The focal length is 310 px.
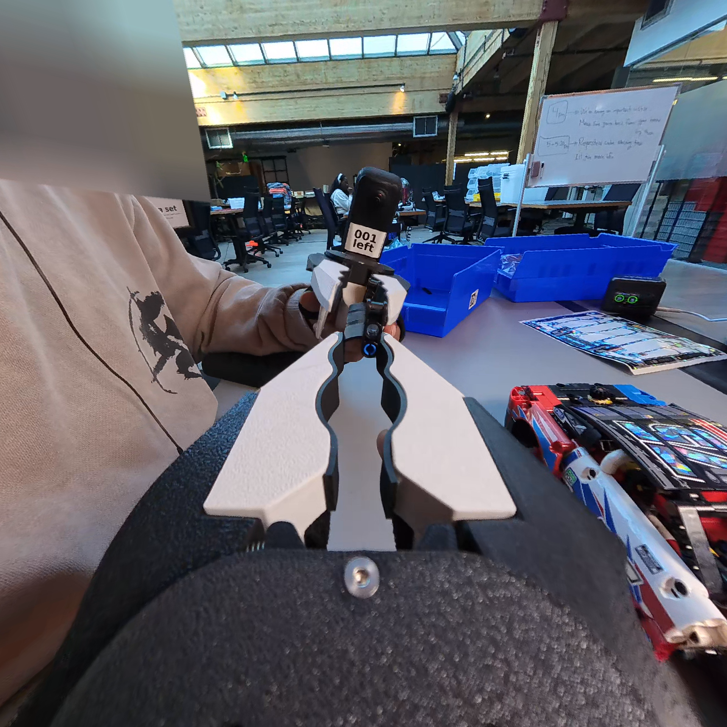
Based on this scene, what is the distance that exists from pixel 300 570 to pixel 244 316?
0.39m

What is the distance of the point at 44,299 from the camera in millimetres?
199

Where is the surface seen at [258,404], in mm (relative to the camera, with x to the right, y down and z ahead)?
(-31, 12, 91)

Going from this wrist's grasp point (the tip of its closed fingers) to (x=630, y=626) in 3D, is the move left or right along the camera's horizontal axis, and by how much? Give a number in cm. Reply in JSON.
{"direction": "right", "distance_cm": 4.2}

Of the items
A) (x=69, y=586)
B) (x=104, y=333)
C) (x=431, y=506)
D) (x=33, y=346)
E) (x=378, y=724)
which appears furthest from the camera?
(x=104, y=333)

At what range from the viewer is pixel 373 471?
257 millimetres

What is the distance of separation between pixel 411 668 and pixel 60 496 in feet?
0.73

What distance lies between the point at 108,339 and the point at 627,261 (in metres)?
0.79

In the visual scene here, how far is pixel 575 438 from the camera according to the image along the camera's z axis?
0.21 metres

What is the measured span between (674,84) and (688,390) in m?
3.23

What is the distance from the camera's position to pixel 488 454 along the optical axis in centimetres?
7.6

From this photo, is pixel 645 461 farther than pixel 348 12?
No

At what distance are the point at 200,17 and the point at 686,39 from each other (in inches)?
225.37

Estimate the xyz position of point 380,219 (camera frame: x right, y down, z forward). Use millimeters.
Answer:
(17, -144, 306)

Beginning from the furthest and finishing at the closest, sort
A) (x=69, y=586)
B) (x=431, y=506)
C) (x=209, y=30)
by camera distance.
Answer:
1. (x=209, y=30)
2. (x=69, y=586)
3. (x=431, y=506)

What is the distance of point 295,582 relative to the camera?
0.05 meters

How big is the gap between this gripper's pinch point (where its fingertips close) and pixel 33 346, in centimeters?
19.8

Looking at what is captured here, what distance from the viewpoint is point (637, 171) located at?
7.859 ft

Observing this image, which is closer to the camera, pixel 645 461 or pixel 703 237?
pixel 645 461

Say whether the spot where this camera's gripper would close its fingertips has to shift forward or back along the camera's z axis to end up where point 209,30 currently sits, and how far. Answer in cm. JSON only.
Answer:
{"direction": "forward", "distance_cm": 363.8}

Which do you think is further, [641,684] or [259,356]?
[259,356]

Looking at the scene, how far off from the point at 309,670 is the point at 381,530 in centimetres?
18.8

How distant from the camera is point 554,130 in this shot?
2.38 meters

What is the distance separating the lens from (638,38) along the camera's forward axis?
13.378 feet

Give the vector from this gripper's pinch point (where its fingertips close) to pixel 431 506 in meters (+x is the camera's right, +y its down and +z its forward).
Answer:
(0.015, 0.045, -0.086)

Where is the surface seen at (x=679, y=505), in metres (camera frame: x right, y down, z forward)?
(0.149, 0.067, 0.144)

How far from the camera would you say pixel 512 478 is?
70 mm
